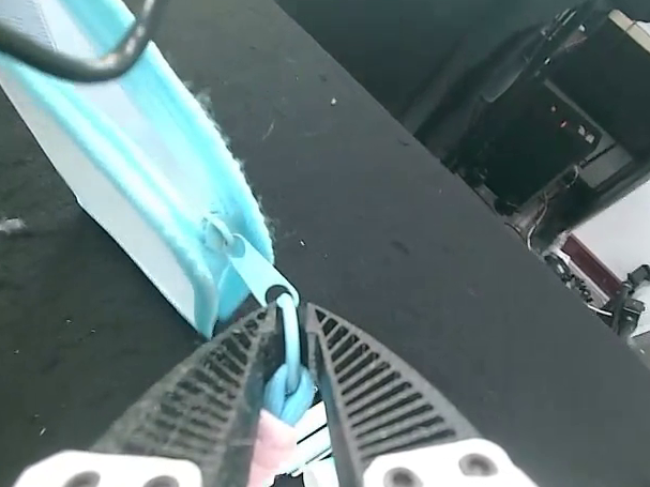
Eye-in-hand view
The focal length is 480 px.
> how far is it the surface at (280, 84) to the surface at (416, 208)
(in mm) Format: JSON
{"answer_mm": 169}
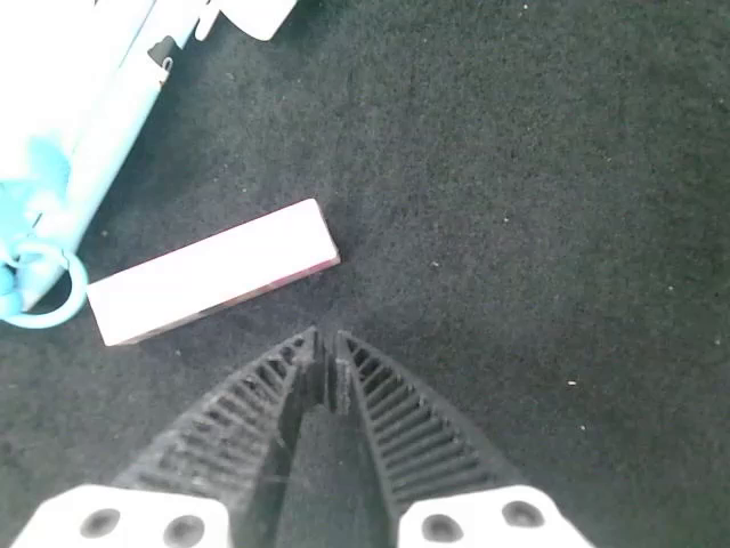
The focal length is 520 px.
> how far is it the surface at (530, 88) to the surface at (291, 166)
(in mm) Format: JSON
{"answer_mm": 76}
